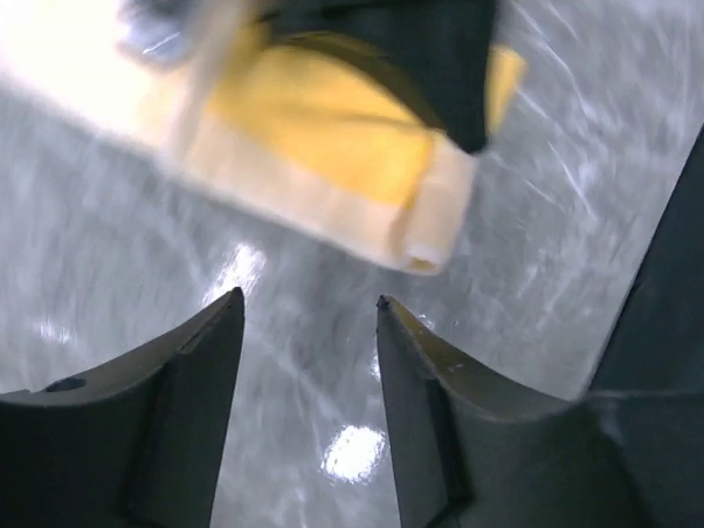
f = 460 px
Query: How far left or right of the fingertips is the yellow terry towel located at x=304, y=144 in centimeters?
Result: Left 0.8 cm.
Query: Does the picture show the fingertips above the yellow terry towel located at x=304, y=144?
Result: No.
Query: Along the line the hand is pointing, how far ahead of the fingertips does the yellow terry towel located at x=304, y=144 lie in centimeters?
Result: 11.0 cm.
